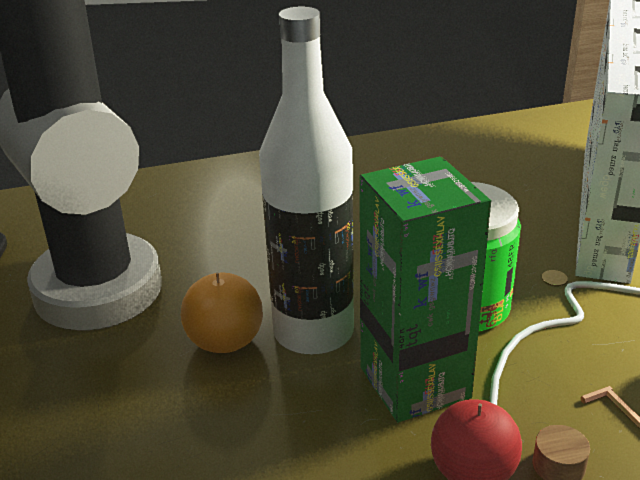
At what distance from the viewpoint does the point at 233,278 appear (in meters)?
0.742

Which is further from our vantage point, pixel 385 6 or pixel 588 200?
pixel 385 6

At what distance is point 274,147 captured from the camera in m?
0.656

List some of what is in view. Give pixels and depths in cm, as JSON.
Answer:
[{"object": "box", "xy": [421, 284], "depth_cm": 60.9}]

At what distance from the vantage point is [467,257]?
24.13 inches

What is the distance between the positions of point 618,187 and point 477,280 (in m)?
0.228

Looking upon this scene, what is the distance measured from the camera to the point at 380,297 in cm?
64.8

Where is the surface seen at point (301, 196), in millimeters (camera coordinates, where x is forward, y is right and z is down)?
(662, -15, -34)

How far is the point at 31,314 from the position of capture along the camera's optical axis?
81.4cm

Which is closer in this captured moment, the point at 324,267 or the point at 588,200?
the point at 324,267

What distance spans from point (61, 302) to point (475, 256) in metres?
0.391

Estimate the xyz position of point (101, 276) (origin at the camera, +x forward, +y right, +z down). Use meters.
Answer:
(0.789, -0.207, 0.035)

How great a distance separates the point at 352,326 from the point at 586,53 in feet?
5.725

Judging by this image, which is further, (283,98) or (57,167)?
(57,167)

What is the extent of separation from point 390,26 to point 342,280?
9.668 feet

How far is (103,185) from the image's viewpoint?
0.729 m

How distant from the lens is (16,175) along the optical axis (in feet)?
8.275

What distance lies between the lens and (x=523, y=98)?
2.869 metres
